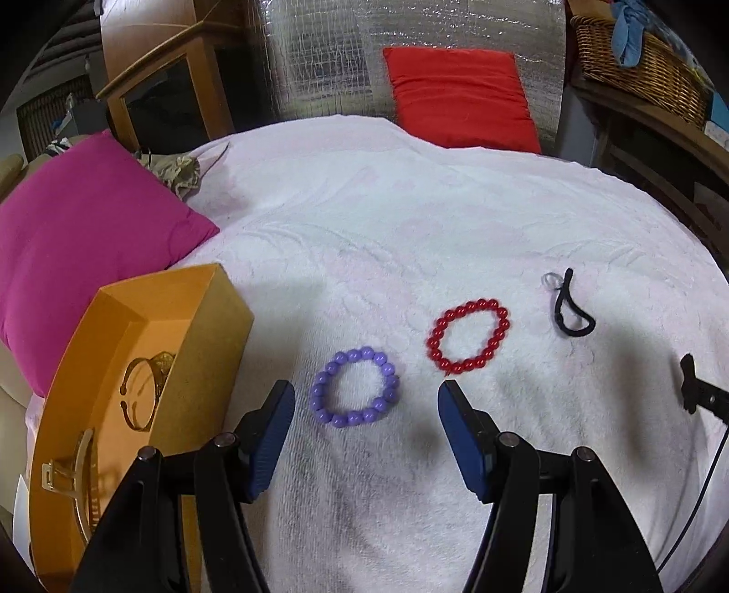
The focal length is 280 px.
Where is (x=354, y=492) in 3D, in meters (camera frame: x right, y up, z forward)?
(-0.005, -0.099, 0.132)

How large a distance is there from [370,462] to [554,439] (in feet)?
0.382

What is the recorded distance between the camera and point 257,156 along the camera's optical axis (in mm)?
414

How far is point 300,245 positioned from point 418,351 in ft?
0.545

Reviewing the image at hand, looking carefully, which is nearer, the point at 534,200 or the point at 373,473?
the point at 373,473

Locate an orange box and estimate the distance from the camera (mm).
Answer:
[136, 329], 238 mm

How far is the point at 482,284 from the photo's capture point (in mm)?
219

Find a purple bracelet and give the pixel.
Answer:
(354, 387)

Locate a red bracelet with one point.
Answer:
(469,334)

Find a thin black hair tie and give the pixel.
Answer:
(572, 314)

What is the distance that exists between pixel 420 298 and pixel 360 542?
0.178m

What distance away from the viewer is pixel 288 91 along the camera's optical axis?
2.220 feet

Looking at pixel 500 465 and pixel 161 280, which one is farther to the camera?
pixel 161 280

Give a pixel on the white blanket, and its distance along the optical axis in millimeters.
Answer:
(410, 219), 296 millimeters

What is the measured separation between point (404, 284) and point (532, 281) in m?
0.115

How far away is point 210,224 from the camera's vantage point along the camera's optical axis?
363mm

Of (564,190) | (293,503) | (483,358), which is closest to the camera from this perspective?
(293,503)

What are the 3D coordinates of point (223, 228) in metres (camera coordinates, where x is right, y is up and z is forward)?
(-0.215, 0.129, 0.376)

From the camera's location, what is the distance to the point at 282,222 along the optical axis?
0.333m

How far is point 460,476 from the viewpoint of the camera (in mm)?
132

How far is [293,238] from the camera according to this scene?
0.289m

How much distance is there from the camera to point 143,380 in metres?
0.191
